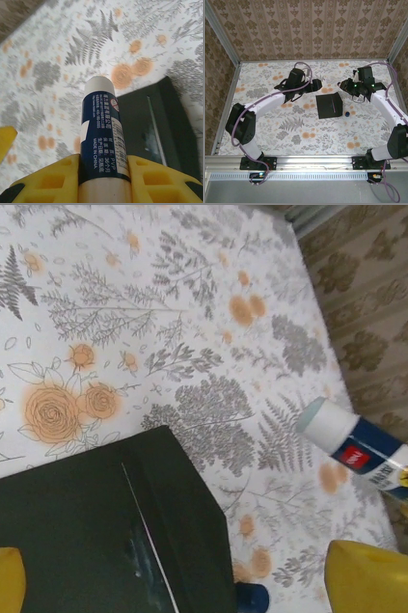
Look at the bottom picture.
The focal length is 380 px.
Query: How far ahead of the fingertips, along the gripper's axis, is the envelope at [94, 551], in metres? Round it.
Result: Approx. 0.13 m
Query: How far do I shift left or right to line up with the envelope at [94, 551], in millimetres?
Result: Left by 51 mm
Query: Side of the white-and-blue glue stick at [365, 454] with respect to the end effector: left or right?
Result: Right
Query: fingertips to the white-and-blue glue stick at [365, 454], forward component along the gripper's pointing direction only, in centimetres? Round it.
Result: Approx. 8 cm
